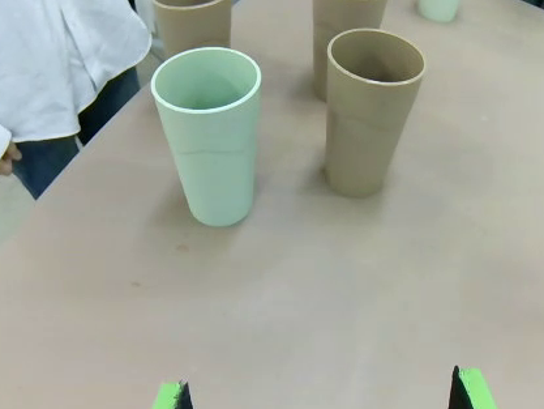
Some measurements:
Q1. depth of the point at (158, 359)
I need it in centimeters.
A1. Approximately 38.9 centimeters

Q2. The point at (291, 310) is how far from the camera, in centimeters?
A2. Approximately 42.0 centimeters

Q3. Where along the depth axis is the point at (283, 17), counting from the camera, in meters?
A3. Approximately 0.740 meters

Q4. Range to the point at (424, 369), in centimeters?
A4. Approximately 38.5 centimeters

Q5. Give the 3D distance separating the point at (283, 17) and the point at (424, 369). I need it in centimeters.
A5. Approximately 58.5 centimeters

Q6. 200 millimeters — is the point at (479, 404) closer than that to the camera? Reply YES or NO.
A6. YES

